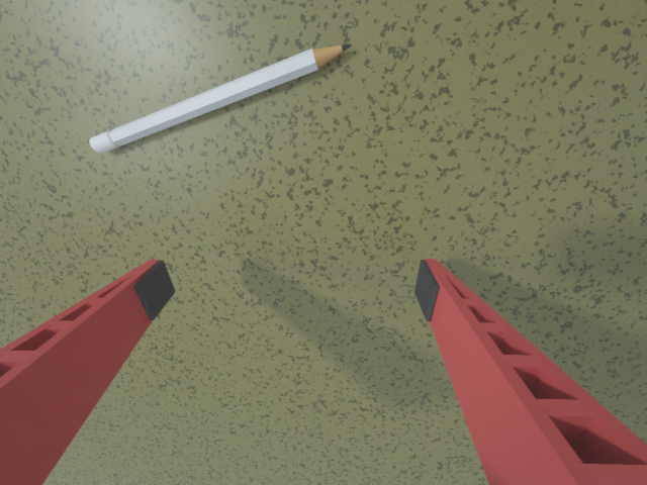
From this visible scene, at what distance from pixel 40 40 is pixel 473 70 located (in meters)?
0.177

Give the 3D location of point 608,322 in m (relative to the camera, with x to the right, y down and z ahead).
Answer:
(0.138, 0.039, 0.129)

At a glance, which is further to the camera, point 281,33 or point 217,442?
point 217,442

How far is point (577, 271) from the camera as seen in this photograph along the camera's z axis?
0.121 metres

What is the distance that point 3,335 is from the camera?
0.189 m

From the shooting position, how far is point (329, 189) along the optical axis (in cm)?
12.1

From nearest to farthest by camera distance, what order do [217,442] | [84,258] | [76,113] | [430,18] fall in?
[430,18]
[76,113]
[84,258]
[217,442]

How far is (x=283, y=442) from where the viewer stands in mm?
195

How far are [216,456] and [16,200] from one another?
0.222 metres

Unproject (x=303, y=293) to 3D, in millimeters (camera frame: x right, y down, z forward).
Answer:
(-11, 28, 144)

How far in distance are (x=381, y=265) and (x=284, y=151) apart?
0.071 m

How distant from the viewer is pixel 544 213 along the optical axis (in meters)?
0.114

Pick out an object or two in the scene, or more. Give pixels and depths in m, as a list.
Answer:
- pencil [217,97]: 0.106 m

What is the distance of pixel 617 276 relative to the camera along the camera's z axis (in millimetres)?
120

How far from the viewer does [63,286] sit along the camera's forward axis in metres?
0.164

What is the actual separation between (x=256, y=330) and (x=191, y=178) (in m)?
0.092

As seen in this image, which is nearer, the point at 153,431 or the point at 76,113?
the point at 76,113

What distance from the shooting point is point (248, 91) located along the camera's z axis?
0.105 meters
